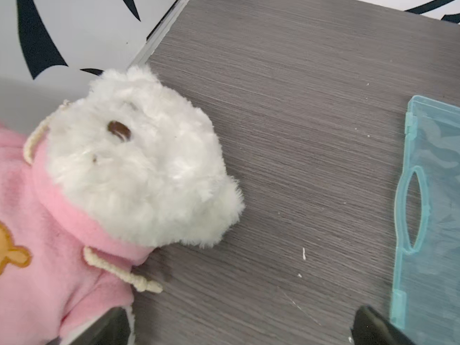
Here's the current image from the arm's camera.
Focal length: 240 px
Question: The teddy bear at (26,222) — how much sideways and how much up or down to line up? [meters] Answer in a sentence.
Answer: 0.110 meters left and 0.016 meters up should do it.

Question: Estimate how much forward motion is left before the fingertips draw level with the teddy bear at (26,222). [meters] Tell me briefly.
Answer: Close to 0.042 meters.

